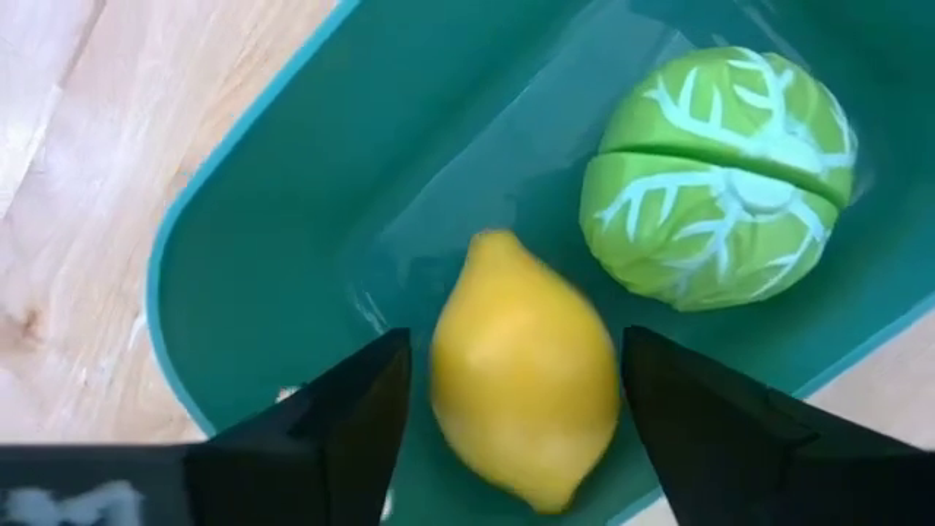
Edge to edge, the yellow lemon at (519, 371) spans 4.4 cm.
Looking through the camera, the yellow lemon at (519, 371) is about 9.2 cm away.
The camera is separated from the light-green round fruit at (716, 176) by 8.0 cm.
